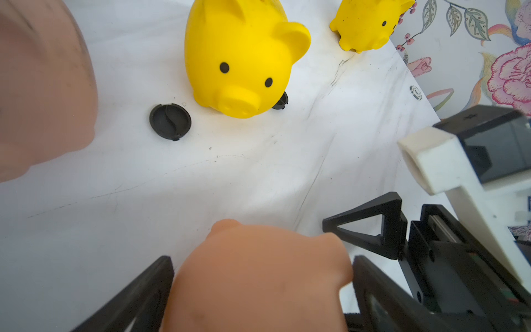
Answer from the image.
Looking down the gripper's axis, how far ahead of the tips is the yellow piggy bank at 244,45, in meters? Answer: I'd say 0.091 m.
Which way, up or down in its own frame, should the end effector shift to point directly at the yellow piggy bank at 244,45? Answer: Shift up.
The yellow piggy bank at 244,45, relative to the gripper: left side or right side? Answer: Confirmed: left.
